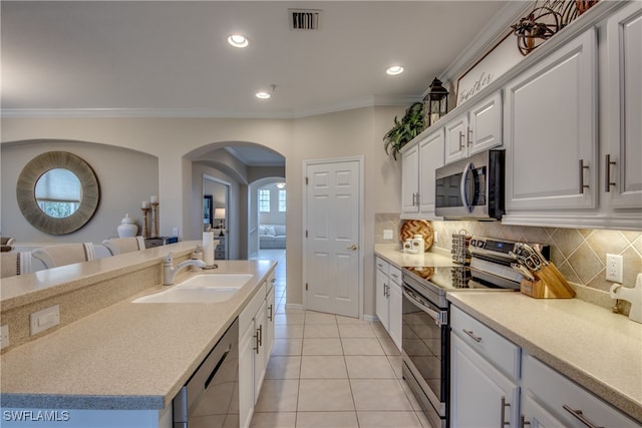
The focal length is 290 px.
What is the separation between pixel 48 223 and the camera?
4.49m

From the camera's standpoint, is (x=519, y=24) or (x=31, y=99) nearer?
(x=519, y=24)

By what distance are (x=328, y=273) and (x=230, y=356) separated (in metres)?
2.64

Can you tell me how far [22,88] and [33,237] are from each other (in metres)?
2.42

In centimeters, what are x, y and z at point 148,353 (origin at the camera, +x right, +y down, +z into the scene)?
(-55, 45, 94)

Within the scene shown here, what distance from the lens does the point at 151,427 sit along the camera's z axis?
0.75 m

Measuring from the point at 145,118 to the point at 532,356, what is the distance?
4823 millimetres

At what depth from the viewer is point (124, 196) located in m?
4.61

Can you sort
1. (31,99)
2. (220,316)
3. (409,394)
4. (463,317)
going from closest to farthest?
(220,316)
(463,317)
(409,394)
(31,99)

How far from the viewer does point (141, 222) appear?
4578mm

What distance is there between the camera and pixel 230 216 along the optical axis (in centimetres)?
729

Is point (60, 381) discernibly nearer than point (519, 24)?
Yes

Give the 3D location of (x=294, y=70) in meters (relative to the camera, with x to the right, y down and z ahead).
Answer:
(-0.27, -1.45, 2.95)

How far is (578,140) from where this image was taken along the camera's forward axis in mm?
1179

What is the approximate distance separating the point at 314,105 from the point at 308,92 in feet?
1.27

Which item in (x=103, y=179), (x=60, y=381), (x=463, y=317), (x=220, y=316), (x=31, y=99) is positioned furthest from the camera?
(x=103, y=179)

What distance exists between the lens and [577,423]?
2.93ft

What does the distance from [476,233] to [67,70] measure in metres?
4.26

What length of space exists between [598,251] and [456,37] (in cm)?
193

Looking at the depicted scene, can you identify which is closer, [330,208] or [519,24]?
[519,24]

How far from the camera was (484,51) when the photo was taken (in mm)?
2391

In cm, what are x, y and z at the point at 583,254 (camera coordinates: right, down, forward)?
(135, 21, 150)

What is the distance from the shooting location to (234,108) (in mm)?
3992
